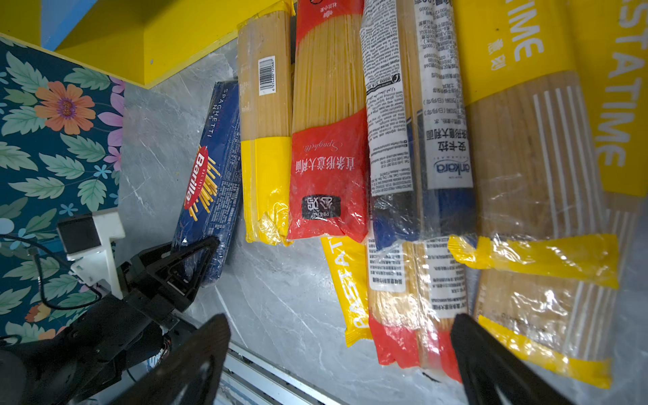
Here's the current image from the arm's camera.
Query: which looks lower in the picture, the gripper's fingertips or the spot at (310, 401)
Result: The spot at (310, 401).
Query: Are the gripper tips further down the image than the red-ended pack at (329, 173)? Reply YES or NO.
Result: YES.
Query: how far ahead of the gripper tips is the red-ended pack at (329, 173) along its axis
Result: Approximately 133 millimetres.
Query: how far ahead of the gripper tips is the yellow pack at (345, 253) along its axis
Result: Approximately 122 millimetres.
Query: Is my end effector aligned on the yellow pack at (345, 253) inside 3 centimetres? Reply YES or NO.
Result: NO.
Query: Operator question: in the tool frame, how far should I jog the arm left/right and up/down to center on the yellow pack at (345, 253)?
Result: 9 millimetres to the right; 68 millimetres down.
